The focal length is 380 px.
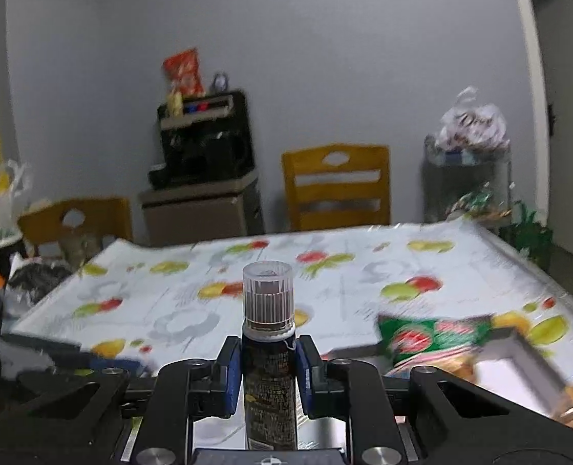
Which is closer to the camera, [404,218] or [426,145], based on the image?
[426,145]

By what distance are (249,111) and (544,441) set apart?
164.6 centimetres

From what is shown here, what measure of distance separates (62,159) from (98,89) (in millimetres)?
447

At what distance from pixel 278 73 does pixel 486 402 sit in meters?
1.62

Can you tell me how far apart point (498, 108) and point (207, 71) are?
4.234 feet

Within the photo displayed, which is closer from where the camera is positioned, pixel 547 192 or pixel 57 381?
pixel 57 381

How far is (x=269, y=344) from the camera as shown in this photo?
0.11 metres

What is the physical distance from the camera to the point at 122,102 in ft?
5.38

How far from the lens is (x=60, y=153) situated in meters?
1.34

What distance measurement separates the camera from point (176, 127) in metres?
1.51

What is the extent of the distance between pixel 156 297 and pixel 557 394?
574 mm

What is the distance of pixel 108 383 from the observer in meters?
0.08

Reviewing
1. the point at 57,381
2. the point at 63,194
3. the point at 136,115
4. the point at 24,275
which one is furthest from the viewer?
the point at 136,115

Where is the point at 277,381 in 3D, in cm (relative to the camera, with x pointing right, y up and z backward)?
(-0.3, -4.7, -11.5)

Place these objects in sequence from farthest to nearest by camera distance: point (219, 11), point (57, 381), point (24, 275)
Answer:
point (219, 11) > point (24, 275) > point (57, 381)

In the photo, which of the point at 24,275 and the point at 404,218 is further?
the point at 404,218

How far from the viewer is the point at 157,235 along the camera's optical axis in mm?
1373

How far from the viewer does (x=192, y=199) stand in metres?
1.36

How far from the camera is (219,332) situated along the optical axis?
47.0 centimetres

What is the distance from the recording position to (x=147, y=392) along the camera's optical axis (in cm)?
8.1

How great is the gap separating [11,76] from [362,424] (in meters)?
1.53

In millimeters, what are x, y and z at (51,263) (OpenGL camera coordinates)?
(-494, -60, -697)

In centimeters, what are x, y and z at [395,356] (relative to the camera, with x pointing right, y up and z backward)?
(8.2, -9.2, -26.9)
